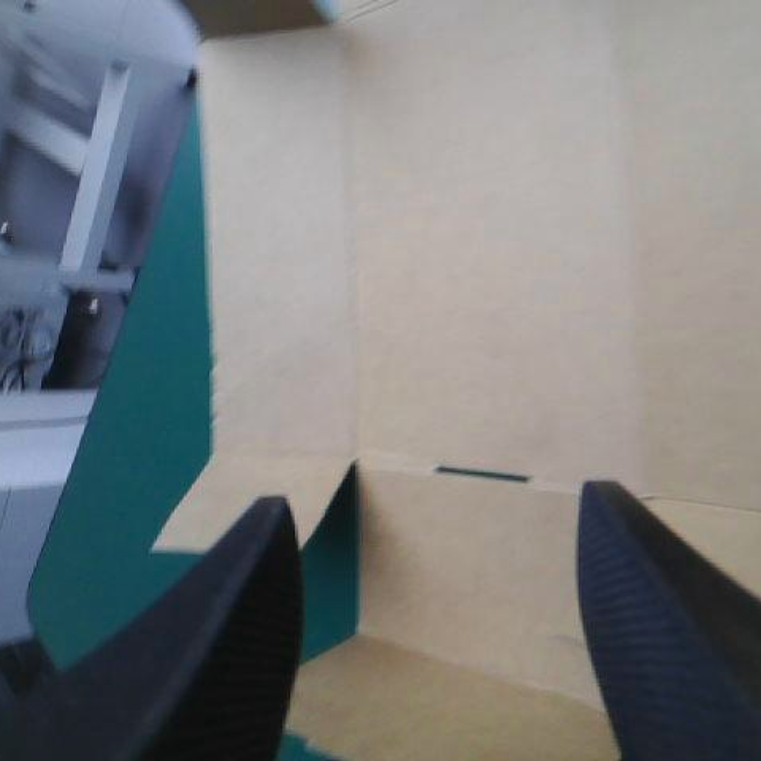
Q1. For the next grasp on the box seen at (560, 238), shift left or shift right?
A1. Right

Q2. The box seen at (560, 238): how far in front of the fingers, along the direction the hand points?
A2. ~276mm

